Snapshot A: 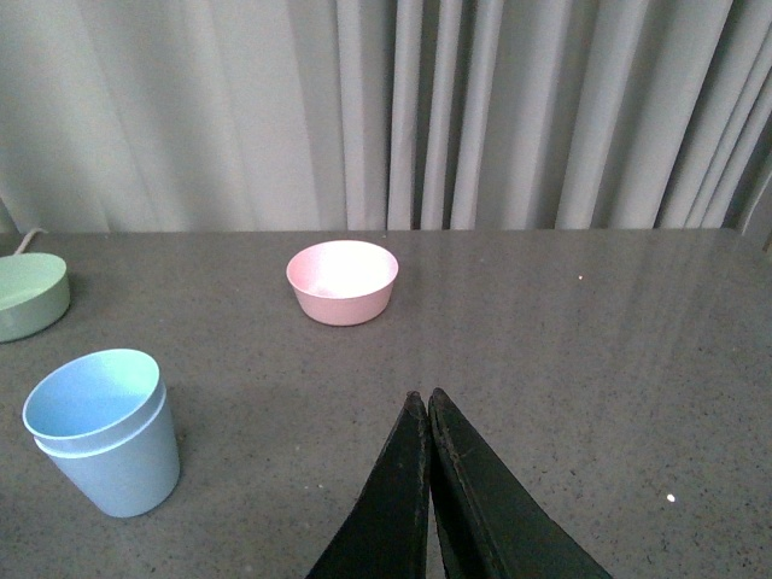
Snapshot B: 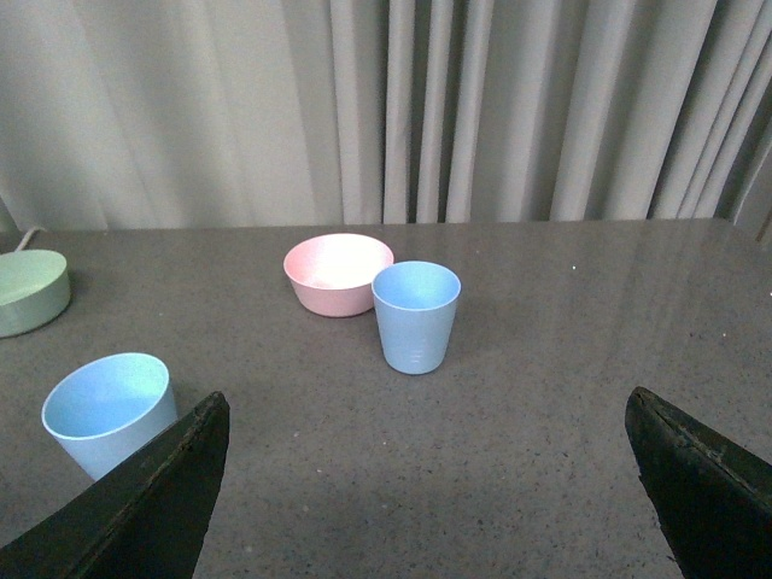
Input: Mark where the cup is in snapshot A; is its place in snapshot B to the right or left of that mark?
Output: Right
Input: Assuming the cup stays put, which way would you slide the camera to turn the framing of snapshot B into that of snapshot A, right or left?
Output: Right
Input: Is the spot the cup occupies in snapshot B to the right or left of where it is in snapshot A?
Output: Right
